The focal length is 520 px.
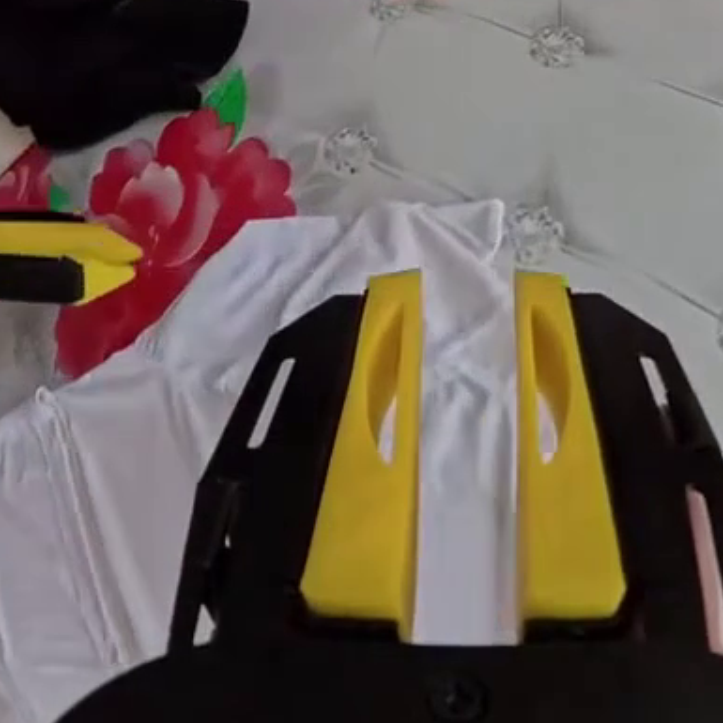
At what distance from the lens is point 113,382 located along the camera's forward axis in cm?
31.0

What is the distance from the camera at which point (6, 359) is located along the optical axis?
36.7 centimetres

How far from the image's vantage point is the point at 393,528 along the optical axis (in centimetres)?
7.1

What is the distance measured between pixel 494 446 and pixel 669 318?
0.335 ft

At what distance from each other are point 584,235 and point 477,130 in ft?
0.28

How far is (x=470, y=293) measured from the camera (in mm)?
253

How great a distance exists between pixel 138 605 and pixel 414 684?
0.30 m

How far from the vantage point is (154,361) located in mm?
298

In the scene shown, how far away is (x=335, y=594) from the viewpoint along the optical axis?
6.5 centimetres

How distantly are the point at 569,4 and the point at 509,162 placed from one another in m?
0.12

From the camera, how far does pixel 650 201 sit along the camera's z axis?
0.747 feet

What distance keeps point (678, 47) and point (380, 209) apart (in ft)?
0.66

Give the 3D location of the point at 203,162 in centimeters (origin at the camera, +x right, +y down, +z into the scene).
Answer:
(-10.7, -12.8, 32.6)

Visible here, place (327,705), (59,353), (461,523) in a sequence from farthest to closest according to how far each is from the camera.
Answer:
(59,353)
(461,523)
(327,705)

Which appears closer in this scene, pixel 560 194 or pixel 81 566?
pixel 560 194

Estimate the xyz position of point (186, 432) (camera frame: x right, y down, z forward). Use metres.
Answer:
(-0.098, 0.040, 0.289)

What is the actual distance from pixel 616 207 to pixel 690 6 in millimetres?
153

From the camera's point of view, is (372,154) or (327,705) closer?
(327,705)

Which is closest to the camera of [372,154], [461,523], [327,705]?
[327,705]

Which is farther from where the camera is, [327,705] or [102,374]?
[102,374]

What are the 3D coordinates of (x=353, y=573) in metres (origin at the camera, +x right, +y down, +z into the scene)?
(-0.002, 0.028, 0.067)

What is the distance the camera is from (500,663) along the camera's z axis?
0.05 metres

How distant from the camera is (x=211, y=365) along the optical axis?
0.28 metres
